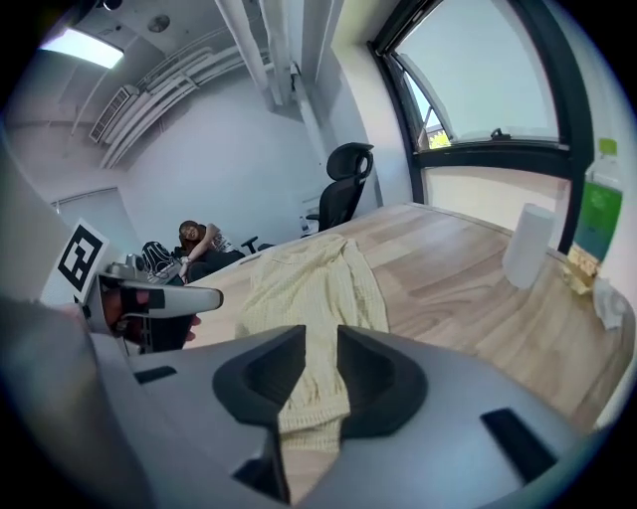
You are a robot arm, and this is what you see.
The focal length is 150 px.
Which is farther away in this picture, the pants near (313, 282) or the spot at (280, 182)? the spot at (280, 182)
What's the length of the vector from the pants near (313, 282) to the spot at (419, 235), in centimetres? ~26.6 cm
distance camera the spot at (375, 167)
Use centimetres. ~81.1 cm
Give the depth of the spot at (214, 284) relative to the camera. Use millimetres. ~462 mm
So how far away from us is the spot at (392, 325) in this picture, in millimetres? ~158 mm
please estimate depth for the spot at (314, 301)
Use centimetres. ~22.8 cm
